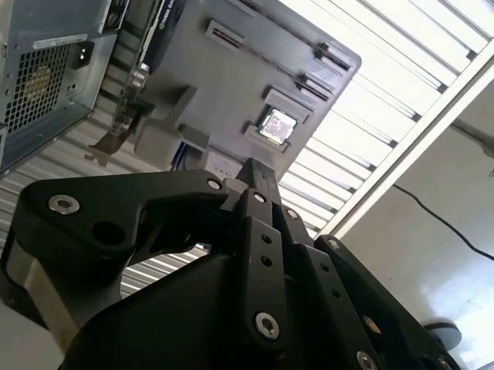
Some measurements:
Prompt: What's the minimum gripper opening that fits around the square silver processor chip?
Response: 3cm

